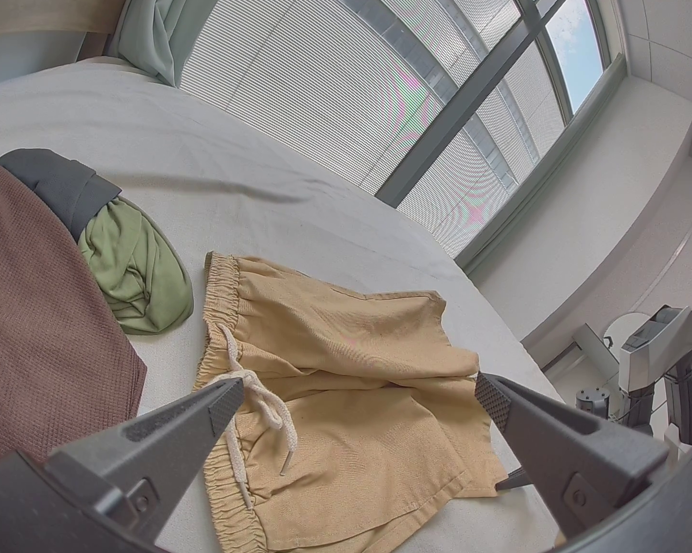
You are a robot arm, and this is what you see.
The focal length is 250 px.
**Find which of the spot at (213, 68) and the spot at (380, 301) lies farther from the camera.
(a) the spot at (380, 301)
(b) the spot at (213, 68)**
b

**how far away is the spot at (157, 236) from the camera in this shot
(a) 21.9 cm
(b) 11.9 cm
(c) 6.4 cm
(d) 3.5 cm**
a

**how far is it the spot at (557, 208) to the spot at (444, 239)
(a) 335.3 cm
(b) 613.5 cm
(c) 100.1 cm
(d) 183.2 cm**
c

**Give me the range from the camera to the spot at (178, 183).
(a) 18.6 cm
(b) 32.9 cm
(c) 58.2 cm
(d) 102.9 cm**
b

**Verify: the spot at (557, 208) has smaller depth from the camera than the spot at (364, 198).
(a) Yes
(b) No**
b

